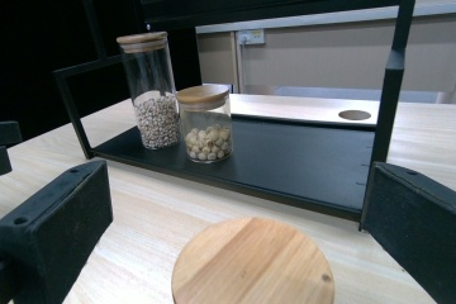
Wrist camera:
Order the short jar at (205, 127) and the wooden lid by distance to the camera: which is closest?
Going with the wooden lid.

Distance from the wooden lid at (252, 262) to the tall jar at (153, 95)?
Roughly 0.305 meters.

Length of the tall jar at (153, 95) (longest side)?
I'd guess 0.166 meters.

